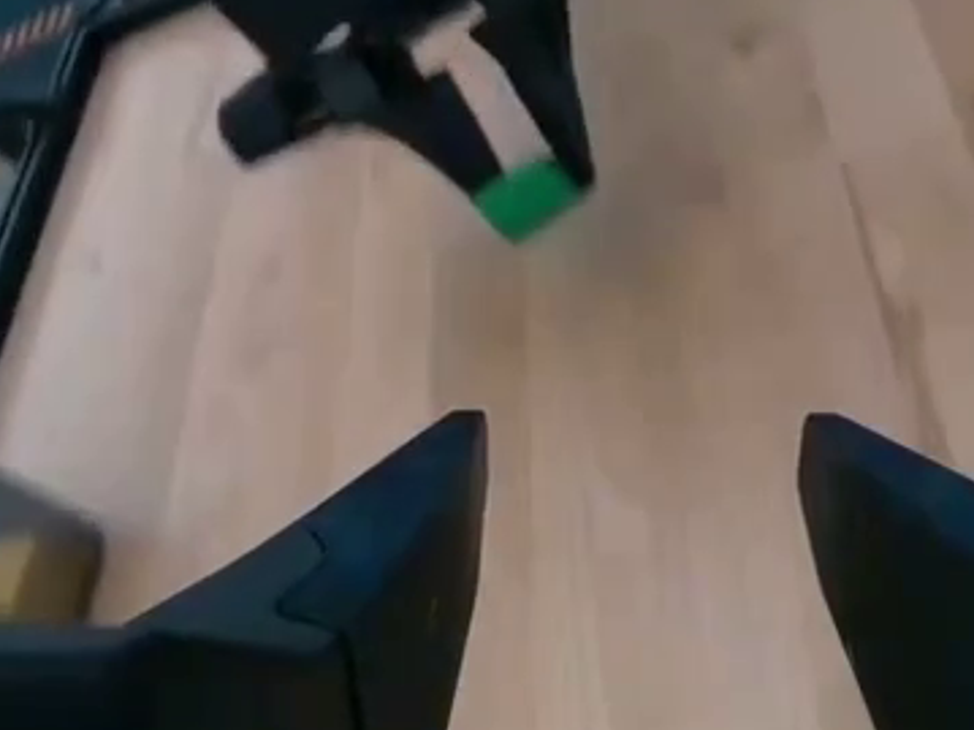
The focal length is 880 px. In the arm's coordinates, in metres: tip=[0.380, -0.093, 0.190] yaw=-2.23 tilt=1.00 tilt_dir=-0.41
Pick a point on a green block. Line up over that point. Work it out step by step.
Green block: at (535, 194)
Going straight down, the gripper lands at: (834, 724)
Gap right in the picture ≈ -0.070 m
Gap up in the picture ≈ 0.175 m
Picture right, in the arm's axes = (cos(yaw), sin(yaw)) = (cos(-2.23), sin(-2.23)) = (-0.612, -0.790)
Picture up, in the arm's axes = (-sin(yaw), cos(yaw)) = (0.790, -0.612)
Move = gap right × picture right + gap up × picture up = -0.070 × (-0.612, -0.790) + 0.175 × (0.790, -0.612) = (0.181, -0.052) m
New position = tip + move = (0.380, -0.093) + (0.181, -0.052) = (0.561, -0.145) m
Length of the move = √(0.181² + (-0.052)²) = 0.188 m
Lined up before the move (within 0.02 m)? 0.188 ≥ 0.02, so no
